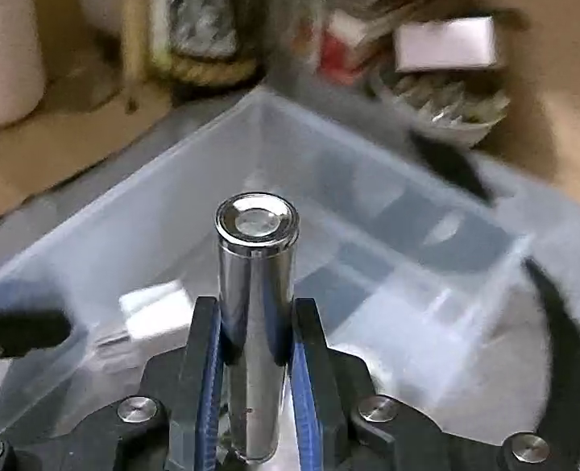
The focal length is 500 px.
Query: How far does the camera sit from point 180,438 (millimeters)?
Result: 76
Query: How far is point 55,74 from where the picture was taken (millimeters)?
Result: 413
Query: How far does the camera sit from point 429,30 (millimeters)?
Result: 325
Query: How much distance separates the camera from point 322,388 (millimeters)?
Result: 89
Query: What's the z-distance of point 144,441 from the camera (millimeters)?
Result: 76
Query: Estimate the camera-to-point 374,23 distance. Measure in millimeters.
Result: 327
